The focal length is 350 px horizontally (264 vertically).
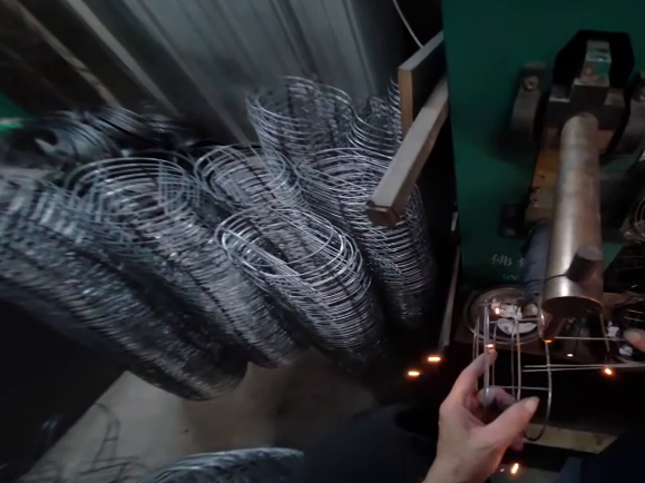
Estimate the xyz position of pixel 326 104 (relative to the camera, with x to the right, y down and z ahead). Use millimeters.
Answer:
(19, -361, 828)

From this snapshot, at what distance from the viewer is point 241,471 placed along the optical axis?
1.814 feet

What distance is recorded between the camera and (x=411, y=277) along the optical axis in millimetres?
717

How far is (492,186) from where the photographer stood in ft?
1.853

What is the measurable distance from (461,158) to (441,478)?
1.744ft

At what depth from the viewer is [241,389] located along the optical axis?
115.4 centimetres

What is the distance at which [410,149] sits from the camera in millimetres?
419

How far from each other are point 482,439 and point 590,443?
617mm

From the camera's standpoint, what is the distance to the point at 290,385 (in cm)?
104.4

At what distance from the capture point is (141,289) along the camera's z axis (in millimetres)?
863

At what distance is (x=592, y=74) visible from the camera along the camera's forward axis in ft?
0.975

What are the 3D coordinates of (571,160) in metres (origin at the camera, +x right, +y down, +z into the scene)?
(0.212, -0.106, 0.275)

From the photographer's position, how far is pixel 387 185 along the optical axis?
0.390 metres

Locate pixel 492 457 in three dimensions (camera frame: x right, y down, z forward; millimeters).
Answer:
(119, 228, 232)
